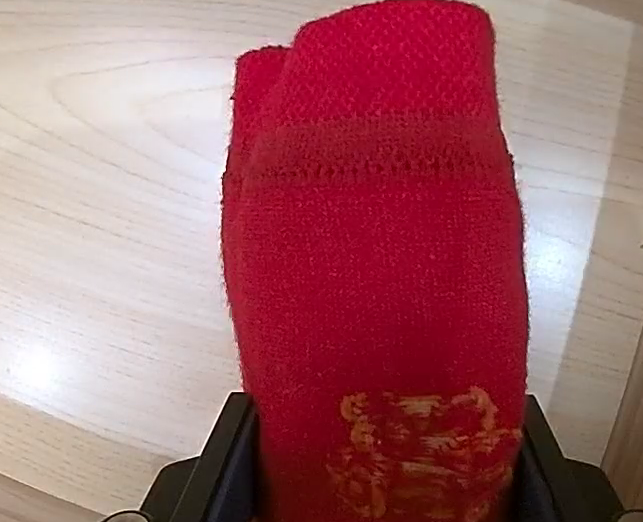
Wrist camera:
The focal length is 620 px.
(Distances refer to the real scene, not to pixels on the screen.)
distance from the point at (x=107, y=174) to the point at (x=275, y=264) is roughly 3 inches
The segment joining the point at (x=542, y=25) and the point at (x=205, y=164) has a length of 4 inches.
The z-distance from the camera to the point at (x=234, y=499) is 3 inches.
From the camera's viewpoint, the closer of the point at (x=205, y=164) and the point at (x=275, y=264) is the point at (x=275, y=264).
The depth at the point at (x=209, y=307) is 6 inches.
The distance from the camera to the point at (x=107, y=174) is 6 inches.
